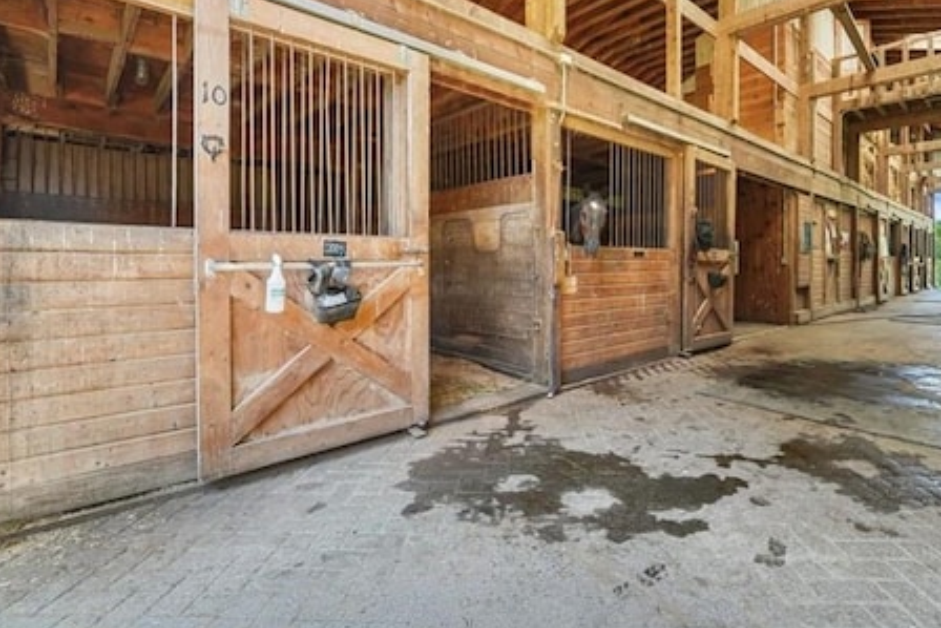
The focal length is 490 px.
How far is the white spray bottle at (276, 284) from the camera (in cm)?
257.0
